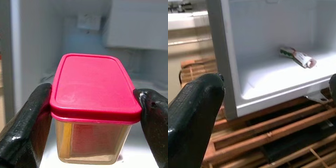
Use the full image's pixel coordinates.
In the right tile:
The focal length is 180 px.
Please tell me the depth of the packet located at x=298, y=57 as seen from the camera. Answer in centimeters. 50.7 cm
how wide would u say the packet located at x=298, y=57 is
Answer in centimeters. 3.1 cm
